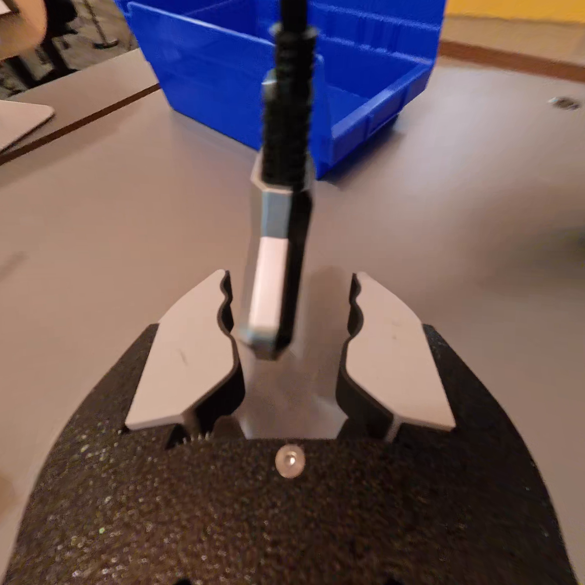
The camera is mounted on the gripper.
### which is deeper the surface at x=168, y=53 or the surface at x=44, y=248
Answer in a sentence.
It's the surface at x=168, y=53.

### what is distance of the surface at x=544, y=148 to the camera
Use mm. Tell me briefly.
Around 283 millimeters.

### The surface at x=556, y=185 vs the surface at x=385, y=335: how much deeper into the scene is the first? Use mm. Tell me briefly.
167 millimeters.

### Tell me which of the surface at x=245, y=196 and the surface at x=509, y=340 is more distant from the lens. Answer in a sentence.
It's the surface at x=245, y=196.

